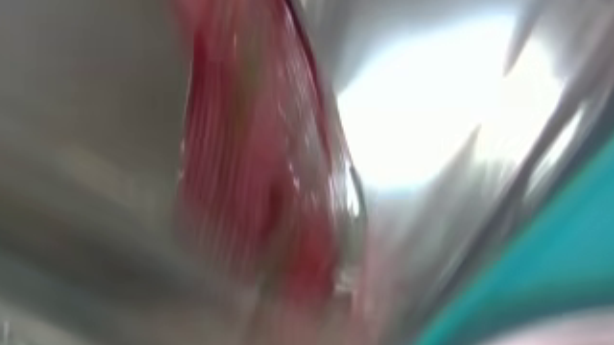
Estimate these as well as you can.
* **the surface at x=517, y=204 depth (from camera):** 224mm
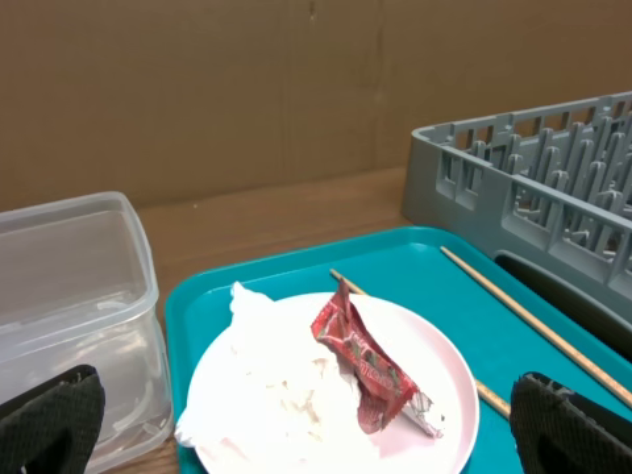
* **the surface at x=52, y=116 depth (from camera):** 498mm
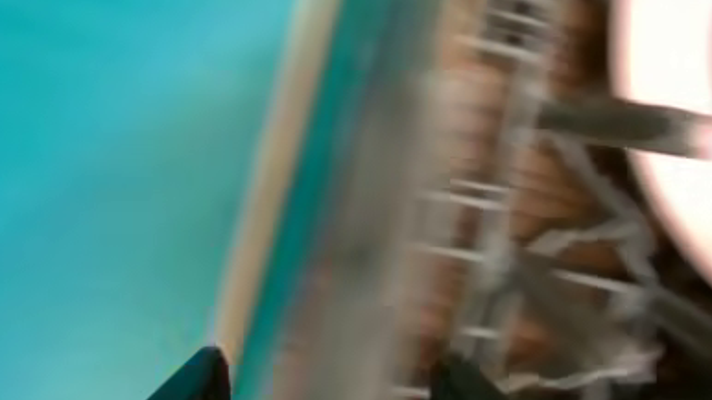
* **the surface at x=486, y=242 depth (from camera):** 214mm
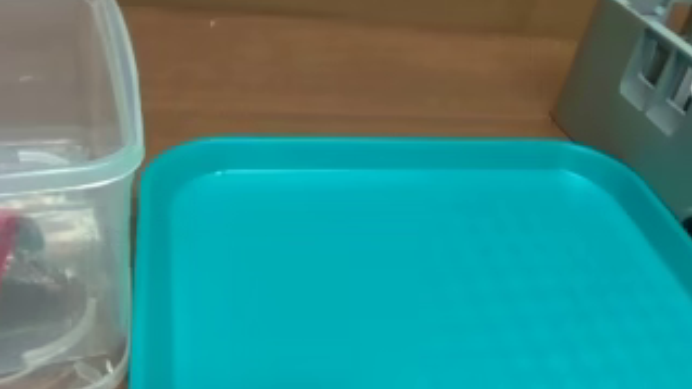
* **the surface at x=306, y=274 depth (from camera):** 344mm
